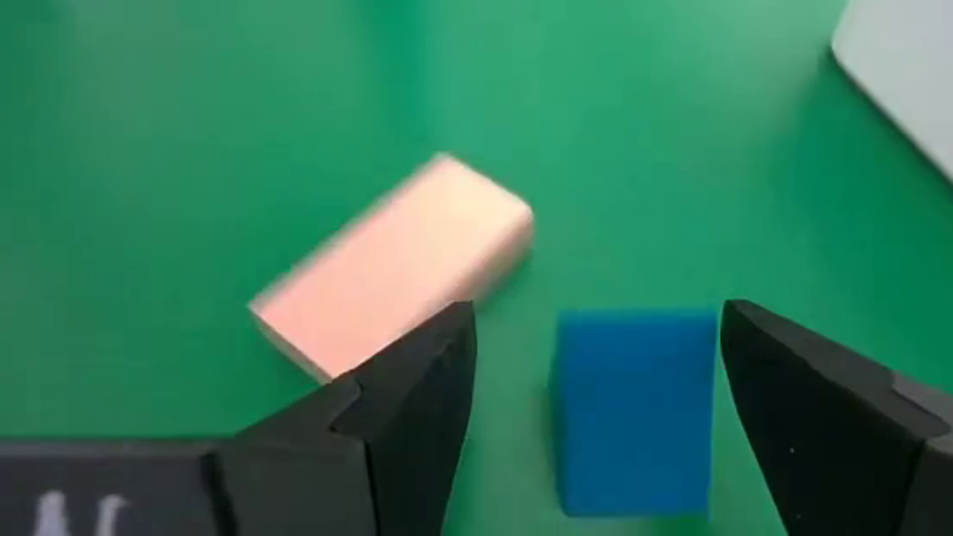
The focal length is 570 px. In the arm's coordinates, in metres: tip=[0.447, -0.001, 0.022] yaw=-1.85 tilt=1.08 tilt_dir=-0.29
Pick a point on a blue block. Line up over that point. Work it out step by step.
Blue block: at (636, 406)
Where the gripper would land: (594, 333)
Offset right in the picture ~ 0.008 m
Offset up in the picture ~ -0.011 m
Picture right, in the arm's axes = (cos(yaw), sin(yaw)) = (cos(-1.85), sin(-1.85)) = (-0.276, -0.961)
Picture up, in the arm's axes = (-sin(yaw), cos(yaw)) = (0.961, -0.276)
Move = offset right * picture right + offset up * picture up = 0.008 * (-0.276, -0.961) + (-0.011) * (0.961, -0.276) = (-0.013, -0.005) m
Goal = tip + move = (0.447, -0.001) + (-0.013, -0.005) = (0.434, -0.006) m
Length of the move = sqrt((-0.013)**2 + (-0.005)**2) = 0.014 m
Lined up before moving (within 0.02 m)? 0.014 < 0.02, so yes
